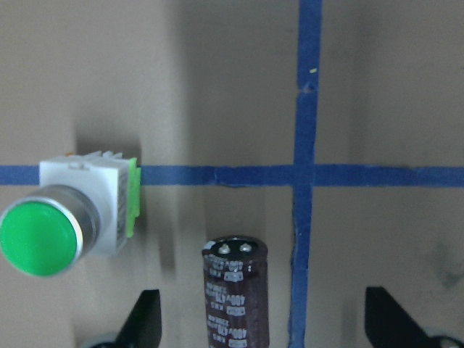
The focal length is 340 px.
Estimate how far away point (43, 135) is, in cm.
15.7
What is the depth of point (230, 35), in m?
0.148
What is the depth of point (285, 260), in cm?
17.1
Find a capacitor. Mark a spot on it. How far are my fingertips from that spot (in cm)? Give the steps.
Where the fingertips would meet: at (259, 295), depth: about 16.0 cm
Capacitor: at (234, 259), depth: about 14.5 cm
Ahead = object depth - fingertip depth = 14.5 - 16.0 = -1.5 cm
Right of the fingertips: about -1.2 cm
Down from the fingertips: about -2.1 cm
Total distance = sqrt(ahead^2 + right^2 + down^2) = sqrt((-1.5)^2 + (-1.2)^2 + (-2.1)^2) = 2.8 cm
